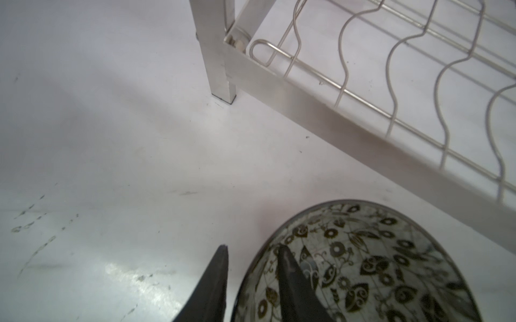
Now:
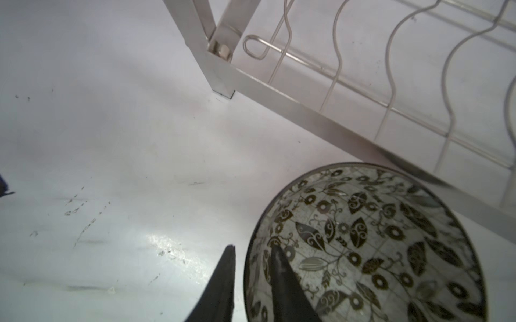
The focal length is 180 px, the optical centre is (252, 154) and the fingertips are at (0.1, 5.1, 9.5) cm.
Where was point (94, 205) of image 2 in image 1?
[55, 218]
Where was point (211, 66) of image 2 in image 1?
[224, 59]
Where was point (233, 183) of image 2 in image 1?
[230, 194]
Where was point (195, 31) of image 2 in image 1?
[214, 20]
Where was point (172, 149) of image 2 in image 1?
[161, 154]
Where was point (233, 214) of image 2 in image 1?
[228, 229]
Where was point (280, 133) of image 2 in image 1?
[282, 142]
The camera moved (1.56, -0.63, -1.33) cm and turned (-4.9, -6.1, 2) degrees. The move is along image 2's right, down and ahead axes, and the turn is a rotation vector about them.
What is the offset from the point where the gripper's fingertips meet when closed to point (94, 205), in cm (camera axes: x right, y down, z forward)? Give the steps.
In image 1: (55, 218)
Lens distortion: small
With the camera's turn undone = (55, 218) rotated by (4.9, 6.1, -2) degrees = (99, 201)
Parallax in x = 99 - 94 = 5 px, too small to triangulate
Depth by eye ≈ 16.0 cm
Right of the camera ≈ -14.0 cm
Down from the camera ≈ 4.2 cm
From the fingertips = (right, down, depth) - fingertips = (-14.0, 4.2, 16.0) - (0.1, 5.1, 9.5) = (-14.1, -0.9, 6.5) cm
Is that point where the fingertips would close? no
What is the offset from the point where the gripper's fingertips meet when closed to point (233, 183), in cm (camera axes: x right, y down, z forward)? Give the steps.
In image 1: (230, 194)
Lens distortion: small
With the camera's turn undone = (230, 194) rotated by (4.9, 6.1, -2) degrees = (251, 178)
Parallax in x = 251 - 233 = 18 px
Pixels from centre = 251 - 252 = -1 px
Depth = (focal length × move right - pixels from centre × move ahead) / parallax = (180 × 1.56 - (-1) × (-1.33)) / 18 = (280.8 - 1.33) / 18 = 279.47 / 18 = 15.5 cm
Right of the camera ≈ -1.6 cm
Down from the camera ≈ 2.3 cm
From the fingertips = (right, down, depth) - fingertips = (-1.6, 2.3, 15.5) - (0.1, 5.1, 9.5) = (-1.7, -2.8, 6.0) cm
Is that point where the fingertips would close? no
